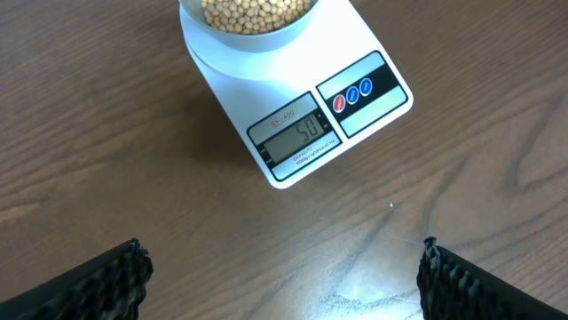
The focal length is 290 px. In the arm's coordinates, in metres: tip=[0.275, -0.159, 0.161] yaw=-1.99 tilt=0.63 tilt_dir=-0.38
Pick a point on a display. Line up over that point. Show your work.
Display: at (296, 137)
Going straight down, the gripper lands at: (289, 230)
Gap right in the picture ≈ 0.005 m
Gap up in the picture ≈ 0.081 m
Picture right, in the arm's axes = (cos(yaw), sin(yaw)) = (cos(-1.99), sin(-1.99)) = (-0.407, -0.913)
Picture up, in the arm's axes = (-sin(yaw), cos(yaw)) = (0.913, -0.407)
Move = gap right · picture right + gap up · picture up = 0.005 · (-0.407, -0.913) + 0.081 · (0.913, -0.407) = (0.072, -0.038) m
Target = tip + move = (0.275, -0.159) + (0.072, -0.038) = (0.347, -0.197) m
Length of the move = √(0.072² + (-0.038)²) = 0.081 m
Lined up to begin with (within 0.02 m)? 0.081 ≥ 0.02, so no
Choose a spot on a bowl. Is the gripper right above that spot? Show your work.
Bowl: at (269, 41)
Going straight down, the gripper lands at: (289, 230)
Gap right in the picture ≈ -0.016 m
Gap up in the picture ≈ 0.142 m
Picture right, in the arm's axes = (cos(yaw), sin(yaw)) = (cos(-1.99), sin(-1.99)) = (-0.407, -0.913)
Picture up, in the arm's axes = (-sin(yaw), cos(yaw)) = (0.913, -0.407)
Move = gap right · picture right + gap up · picture up = -0.016 · (-0.407, -0.913) + 0.142 · (0.913, -0.407) = (0.136, -0.043) m
Target = tip + move = (0.275, -0.159) + (0.136, -0.043) = (0.411, -0.202) m
Length of the move = √(0.136² + (-0.043)²) = 0.143 m
Lined up (within 0.02 m)? 0.143 ≥ 0.02, so no
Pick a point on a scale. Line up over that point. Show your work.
Scale: at (311, 94)
Going straight down, the gripper lands at: (289, 230)
Gap right in the picture ≈ 0.018 m
Gap up in the picture ≈ 0.119 m
Picture right, in the arm's axes = (cos(yaw), sin(yaw)) = (cos(-1.99), sin(-1.99)) = (-0.407, -0.913)
Picture up, in the arm's axes = (-sin(yaw), cos(yaw)) = (0.913, -0.407)
Move = gap right · picture right + gap up · picture up = 0.018 · (-0.407, -0.913) + 0.119 · (0.913, -0.407) = (0.101, -0.065) m
Target = tip + move = (0.275, -0.159) + (0.101, -0.065) = (0.376, -0.224) m
Length of the move = √(0.101² + (-0.065)²) = 0.120 m
Lined up to begin with (within 0.02 m)? 0.120 ≥ 0.02, so no
